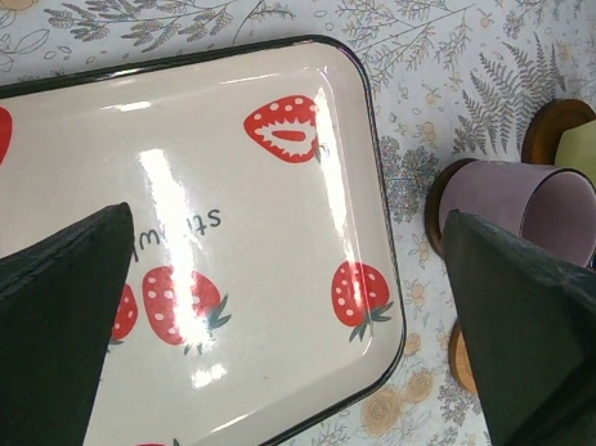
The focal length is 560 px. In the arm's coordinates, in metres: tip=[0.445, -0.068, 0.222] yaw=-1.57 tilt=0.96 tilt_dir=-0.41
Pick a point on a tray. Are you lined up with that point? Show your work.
Tray: pixel (223, 138)
Where the gripper would land if lowered straight down: (123, 181)
Offset right in the image: about 0.063 m
Offset up in the image: about 0.026 m
Image right, in the arm's axes = (cos(yaw), sin(yaw)) = (cos(-1.57), sin(-1.57)) = (0.001, -1.000)
Image up, in the arm's axes = (-sin(yaw), cos(yaw)) = (1.000, 0.001)
Move = offset right * image right + offset up * image up = 0.063 * (0.001, -1.000) + 0.026 * (1.000, 0.001) = (0.026, -0.063) m
New position = tip + move = (0.445, -0.068) + (0.026, -0.063) = (0.471, -0.131) m
Length of the move = sqrt(0.026^2 + (-0.063)^2) = 0.068 m
Lined up (within 0.02 m)? 0.068 >= 0.02, so no
